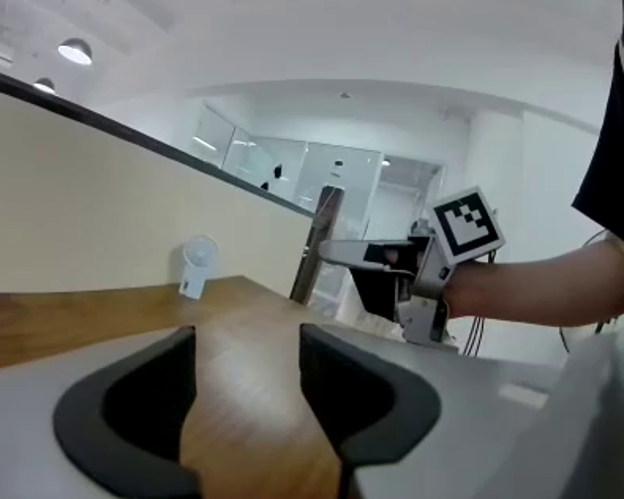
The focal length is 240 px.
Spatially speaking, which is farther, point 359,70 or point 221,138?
point 221,138

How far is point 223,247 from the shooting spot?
1.932 feet

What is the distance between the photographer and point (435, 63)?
144.6 centimetres

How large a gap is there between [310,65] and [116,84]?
13.197ft

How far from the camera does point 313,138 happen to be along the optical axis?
3753 mm

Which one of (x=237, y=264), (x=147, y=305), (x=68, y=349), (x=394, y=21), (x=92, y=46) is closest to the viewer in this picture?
(x=68, y=349)

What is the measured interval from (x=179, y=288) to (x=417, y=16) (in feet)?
8.45

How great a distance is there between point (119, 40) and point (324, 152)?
4.19 meters

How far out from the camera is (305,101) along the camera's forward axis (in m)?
3.53

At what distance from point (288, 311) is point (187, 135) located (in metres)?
3.35

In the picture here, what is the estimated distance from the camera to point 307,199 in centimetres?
391.6

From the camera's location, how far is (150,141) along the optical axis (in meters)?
0.31

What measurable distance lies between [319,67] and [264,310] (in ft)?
6.85

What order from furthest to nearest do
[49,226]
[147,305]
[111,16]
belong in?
[111,16] → [147,305] → [49,226]

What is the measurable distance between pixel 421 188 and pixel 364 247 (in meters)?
4.34

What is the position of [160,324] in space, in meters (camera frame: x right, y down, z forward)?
(-0.221, 0.121, 0.309)

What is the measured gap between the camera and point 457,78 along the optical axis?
1.41m

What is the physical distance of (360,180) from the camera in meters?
3.65

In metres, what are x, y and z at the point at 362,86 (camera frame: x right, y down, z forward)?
(0.472, -1.309, 1.707)

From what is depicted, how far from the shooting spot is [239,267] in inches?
27.36

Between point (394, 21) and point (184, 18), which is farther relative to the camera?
point (184, 18)

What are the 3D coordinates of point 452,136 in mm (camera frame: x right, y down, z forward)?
(2111, -1544, 3124)
